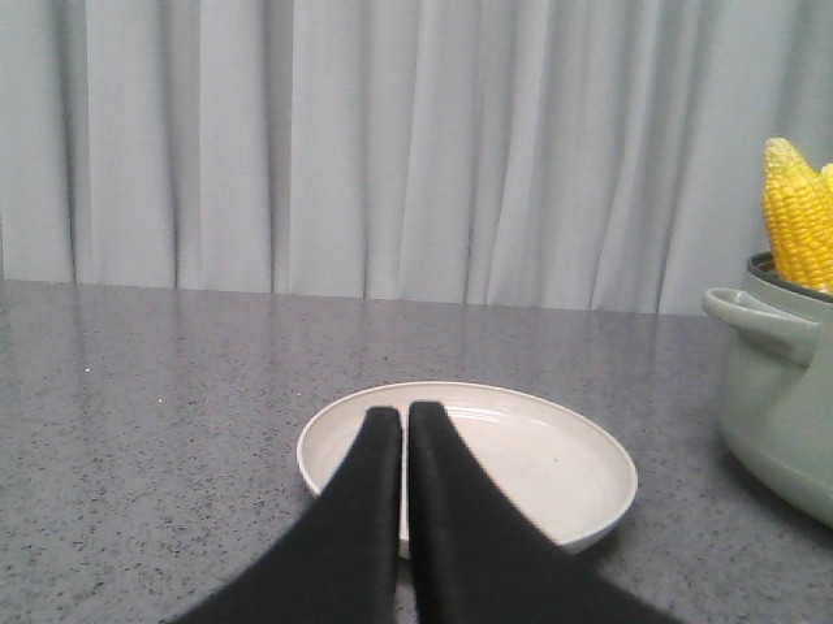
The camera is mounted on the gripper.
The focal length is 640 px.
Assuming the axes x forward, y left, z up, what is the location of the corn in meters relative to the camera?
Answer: [0.387, -0.235, 0.049]
